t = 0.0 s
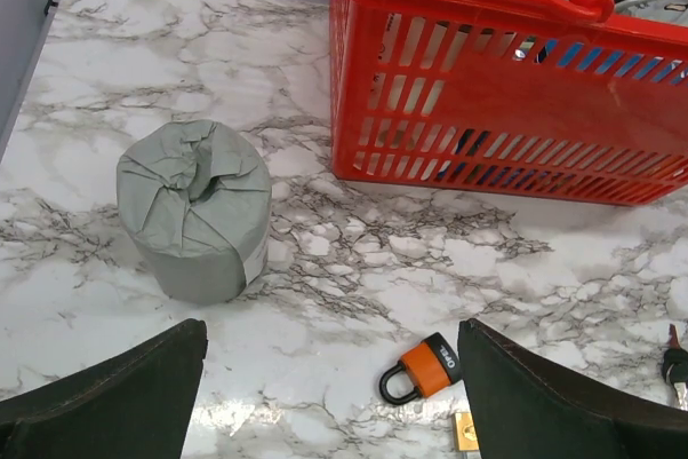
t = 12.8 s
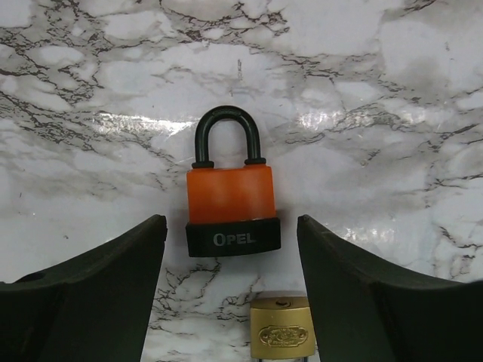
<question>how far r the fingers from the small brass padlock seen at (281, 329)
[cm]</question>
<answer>6.7 cm.</answer>
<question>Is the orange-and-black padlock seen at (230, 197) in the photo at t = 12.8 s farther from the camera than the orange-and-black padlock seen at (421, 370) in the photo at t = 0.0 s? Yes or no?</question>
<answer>No.</answer>
